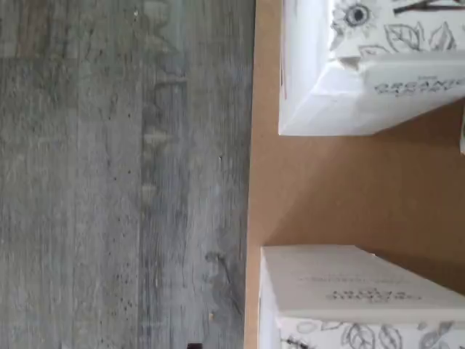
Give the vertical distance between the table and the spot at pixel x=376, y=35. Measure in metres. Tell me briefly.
Measured up from the table, the spot at pixel x=376, y=35 is at 0.18 meters.
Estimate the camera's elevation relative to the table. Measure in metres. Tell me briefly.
The camera is 0.31 meters above the table.
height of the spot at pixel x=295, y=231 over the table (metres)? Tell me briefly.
The spot at pixel x=295, y=231 is 0.00 meters above the table.
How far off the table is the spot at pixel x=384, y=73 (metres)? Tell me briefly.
Measured up from the table, the spot at pixel x=384, y=73 is at 0.17 meters.
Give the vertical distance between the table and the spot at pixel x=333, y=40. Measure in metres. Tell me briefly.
Relative to the table, the height of the spot at pixel x=333, y=40 is 0.18 meters.
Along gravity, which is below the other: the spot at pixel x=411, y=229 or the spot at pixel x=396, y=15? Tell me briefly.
The one that's lower is the spot at pixel x=411, y=229.
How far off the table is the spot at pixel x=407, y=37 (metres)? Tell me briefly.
Relative to the table, the height of the spot at pixel x=407, y=37 is 0.19 meters.
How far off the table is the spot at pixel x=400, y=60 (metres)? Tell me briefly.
The spot at pixel x=400, y=60 is 0.18 meters above the table.
